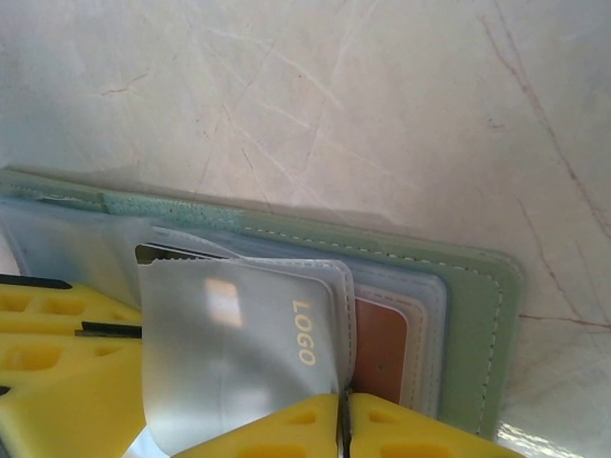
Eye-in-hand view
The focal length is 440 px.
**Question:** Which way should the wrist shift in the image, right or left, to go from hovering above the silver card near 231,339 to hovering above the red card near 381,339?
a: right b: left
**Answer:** a

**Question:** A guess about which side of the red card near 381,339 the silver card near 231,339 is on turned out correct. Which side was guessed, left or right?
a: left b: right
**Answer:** a

